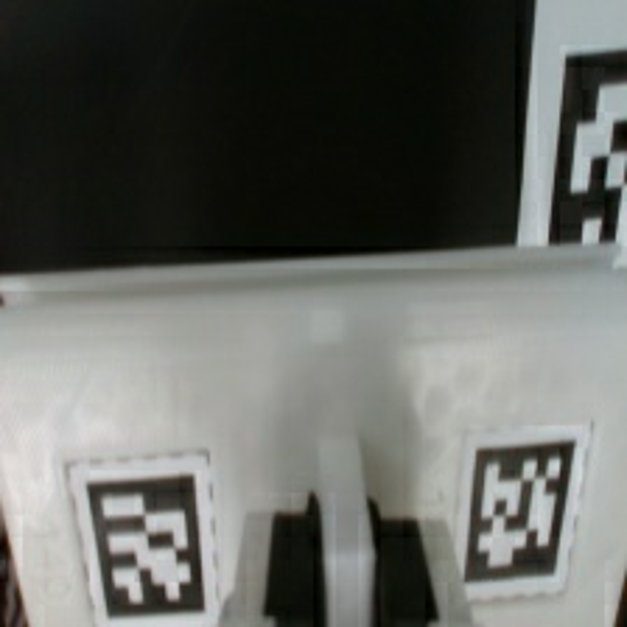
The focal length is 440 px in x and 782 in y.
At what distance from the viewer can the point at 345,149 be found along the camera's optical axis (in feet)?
0.442

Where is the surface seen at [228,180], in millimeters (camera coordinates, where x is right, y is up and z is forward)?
(-27, 22, 133)

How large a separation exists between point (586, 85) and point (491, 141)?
31 millimetres

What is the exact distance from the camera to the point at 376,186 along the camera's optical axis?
0.138 m

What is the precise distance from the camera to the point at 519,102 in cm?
13.7

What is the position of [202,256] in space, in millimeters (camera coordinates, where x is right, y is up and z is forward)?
(-36, 9, 138)

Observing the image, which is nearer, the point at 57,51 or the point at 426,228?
the point at 57,51

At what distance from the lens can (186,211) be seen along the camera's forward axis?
0.134 metres

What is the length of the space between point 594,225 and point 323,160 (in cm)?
9.3

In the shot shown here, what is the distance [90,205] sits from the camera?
0.429 ft

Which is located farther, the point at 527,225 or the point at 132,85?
the point at 527,225

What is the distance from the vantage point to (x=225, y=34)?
124 mm

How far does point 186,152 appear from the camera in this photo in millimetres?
130

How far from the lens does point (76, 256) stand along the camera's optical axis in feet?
0.437

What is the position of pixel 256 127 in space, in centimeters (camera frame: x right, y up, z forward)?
(-1.8, 3.0, 13.1)

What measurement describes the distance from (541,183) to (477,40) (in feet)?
0.116

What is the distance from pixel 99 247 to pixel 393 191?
9.0 centimetres

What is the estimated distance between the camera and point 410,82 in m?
0.133

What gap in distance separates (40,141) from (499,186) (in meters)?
0.138
